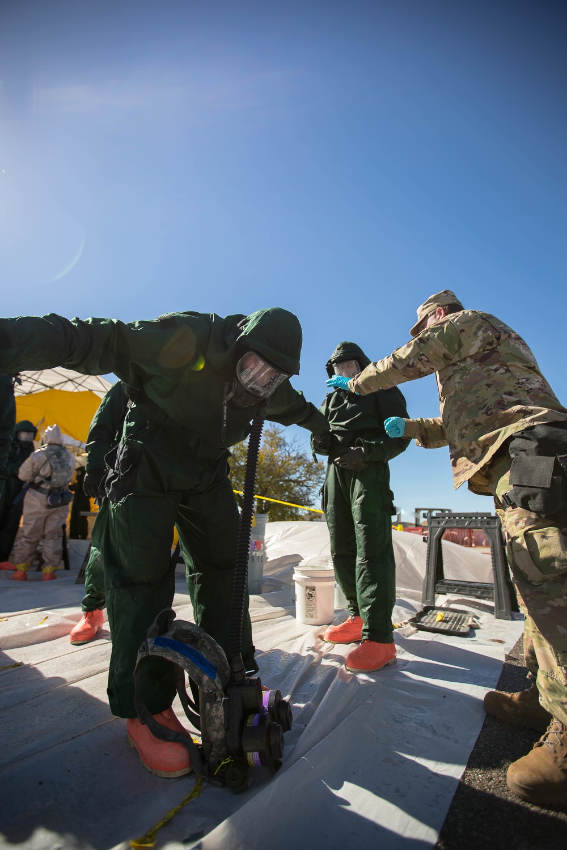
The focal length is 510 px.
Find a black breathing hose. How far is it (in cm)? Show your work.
Position in the image: (244, 548)
Endpoints: (234, 681), (265, 403)
Size in pixels = sqrt((265 - 234)^2 + (681 - 403)^2) = 280 px
Physical size: about 87.1 cm
Distance from the camera = focal length * physical size / size in pixels = 510 * 87.1 / 280 = 158.6 cm
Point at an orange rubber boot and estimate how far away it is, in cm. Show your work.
Position in the image: (159, 749)
Endpoints: (135, 717), (183, 775)
Size in pixels = sqrt((183 - 135)^2 + (775 - 717)^2) = 75 px
Physical size: about 22.4 cm
Distance from the camera = focal length * physical size / size in pixels = 510 * 22.4 / 75 = 152.3 cm
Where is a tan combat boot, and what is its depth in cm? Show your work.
Position in the image: (519, 708)
Endpoints: (483, 700), (551, 717)
Size in pixels = sqrt((551 - 483)^2 + (717 - 700)^2) = 70 px
Physical size: about 25.2 cm
Distance from the camera = focal length * physical size / size in pixels = 510 * 25.2 / 70 = 183.6 cm
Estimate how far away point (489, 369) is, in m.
1.88
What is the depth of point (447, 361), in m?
2.00
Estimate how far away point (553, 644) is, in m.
1.50
